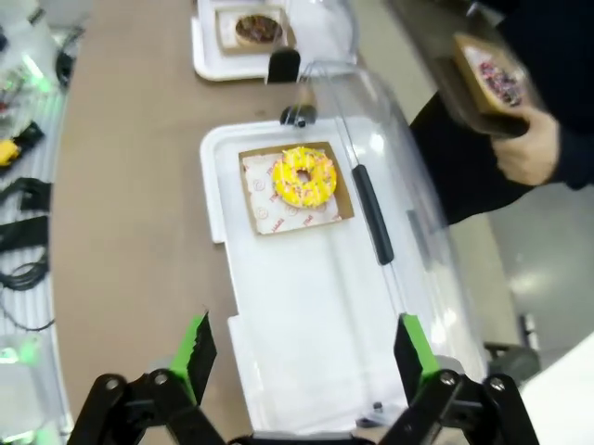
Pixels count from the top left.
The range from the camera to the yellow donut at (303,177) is 486 mm.
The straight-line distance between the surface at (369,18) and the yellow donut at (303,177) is 2239 mm.
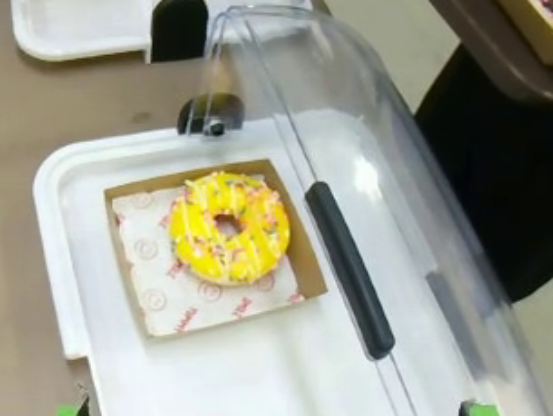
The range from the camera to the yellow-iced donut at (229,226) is 504 mm.
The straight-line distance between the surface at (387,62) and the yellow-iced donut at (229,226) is 1677 mm.
